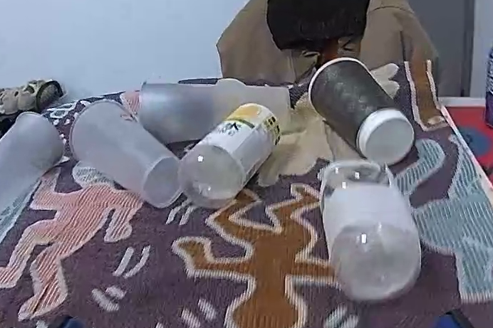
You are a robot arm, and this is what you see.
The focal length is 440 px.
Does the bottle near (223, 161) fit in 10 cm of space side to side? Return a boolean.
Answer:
true
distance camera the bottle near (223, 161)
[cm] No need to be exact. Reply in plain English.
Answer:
About 42 cm from the camera.
